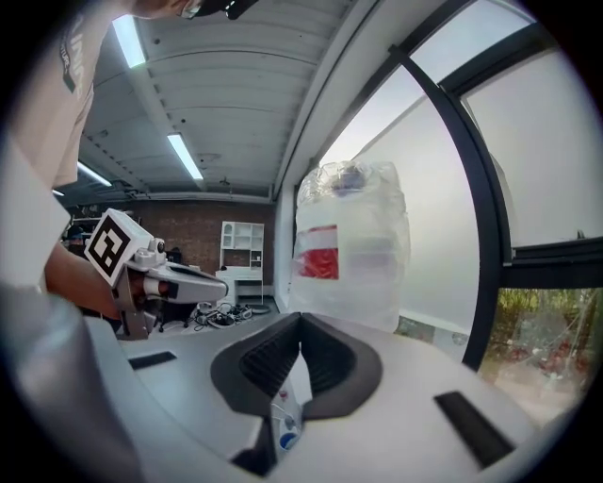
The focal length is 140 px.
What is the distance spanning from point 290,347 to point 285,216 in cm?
274.0

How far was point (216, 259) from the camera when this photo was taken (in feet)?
10.381

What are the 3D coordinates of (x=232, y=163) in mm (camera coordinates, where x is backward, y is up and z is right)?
(-2449, 1559, -1403)

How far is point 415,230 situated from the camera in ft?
2.143

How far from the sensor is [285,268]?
2.642 metres

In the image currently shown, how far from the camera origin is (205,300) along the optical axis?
0.157 metres

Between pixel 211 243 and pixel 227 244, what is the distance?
52.1 centimetres

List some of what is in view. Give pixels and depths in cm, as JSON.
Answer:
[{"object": "bottle", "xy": [349, 246], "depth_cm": 24.0}]

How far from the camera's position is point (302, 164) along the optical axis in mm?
2184

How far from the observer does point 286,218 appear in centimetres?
274.9

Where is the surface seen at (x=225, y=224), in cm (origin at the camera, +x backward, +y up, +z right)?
(-309.4, 42.7, -181.7)

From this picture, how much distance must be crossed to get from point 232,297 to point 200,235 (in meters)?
1.776

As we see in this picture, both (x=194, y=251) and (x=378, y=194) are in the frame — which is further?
(x=194, y=251)

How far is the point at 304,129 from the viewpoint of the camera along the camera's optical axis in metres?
1.494

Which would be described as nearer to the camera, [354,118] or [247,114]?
[354,118]

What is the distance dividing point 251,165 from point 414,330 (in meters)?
3.300

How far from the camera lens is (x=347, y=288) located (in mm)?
236

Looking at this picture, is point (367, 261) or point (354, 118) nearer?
point (367, 261)
